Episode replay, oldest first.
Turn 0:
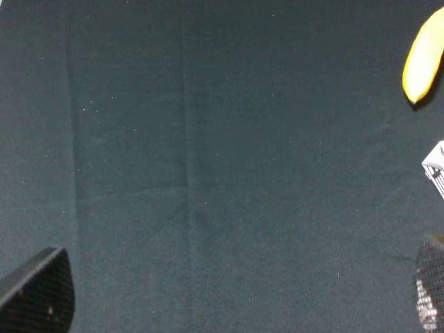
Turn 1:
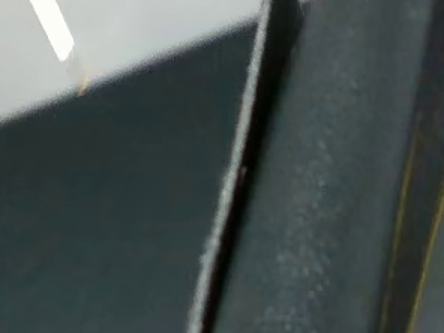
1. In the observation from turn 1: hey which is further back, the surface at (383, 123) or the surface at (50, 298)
The surface at (50, 298)
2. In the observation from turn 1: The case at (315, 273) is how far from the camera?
9.7 centimetres
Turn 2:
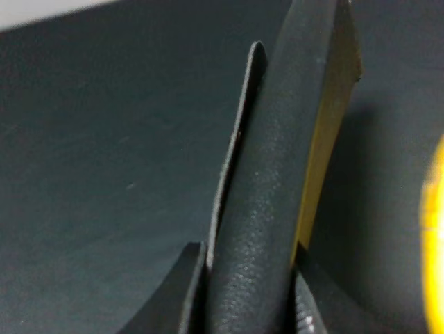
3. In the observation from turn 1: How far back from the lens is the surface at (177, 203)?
41.7 centimetres
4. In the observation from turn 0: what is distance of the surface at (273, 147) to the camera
41.1 centimetres
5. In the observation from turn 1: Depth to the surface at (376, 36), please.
11.4 centimetres
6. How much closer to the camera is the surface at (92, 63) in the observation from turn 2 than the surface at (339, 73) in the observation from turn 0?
18.5 centimetres
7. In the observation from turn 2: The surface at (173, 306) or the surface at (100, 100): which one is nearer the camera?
The surface at (173, 306)
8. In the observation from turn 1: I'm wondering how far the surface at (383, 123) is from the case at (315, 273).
2.2 centimetres
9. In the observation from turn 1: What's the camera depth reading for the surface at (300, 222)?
10.1 centimetres
